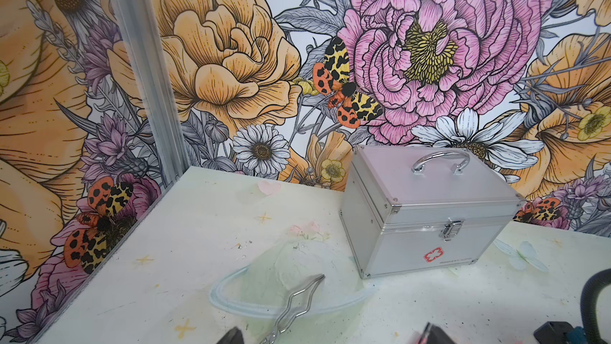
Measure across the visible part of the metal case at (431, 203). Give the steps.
Physical span ≈ 20.9 cm
Opposite edges: (424, 148), (440, 266)
Apparent span = √((440 - 424)² + (266 - 148)²) = 119 px
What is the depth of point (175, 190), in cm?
50.2
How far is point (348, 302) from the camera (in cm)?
38.7
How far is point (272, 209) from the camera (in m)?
0.509
